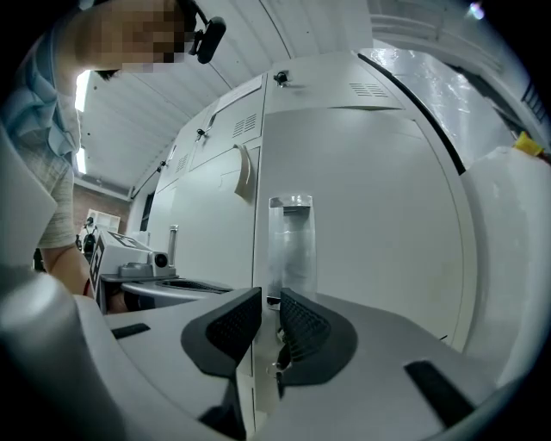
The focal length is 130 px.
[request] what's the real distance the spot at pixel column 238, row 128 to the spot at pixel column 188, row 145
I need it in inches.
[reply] I get 11.2 inches.
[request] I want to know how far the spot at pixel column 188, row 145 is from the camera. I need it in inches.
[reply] I'd estimate 16.2 inches.
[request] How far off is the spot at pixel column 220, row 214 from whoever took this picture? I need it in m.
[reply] Looks like 0.226 meters.
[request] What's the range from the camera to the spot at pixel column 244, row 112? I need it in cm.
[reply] Looks like 29.2 centimeters.
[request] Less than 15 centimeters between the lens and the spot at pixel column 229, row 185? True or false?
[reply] False
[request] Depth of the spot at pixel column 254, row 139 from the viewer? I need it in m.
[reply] 0.243 meters or so.
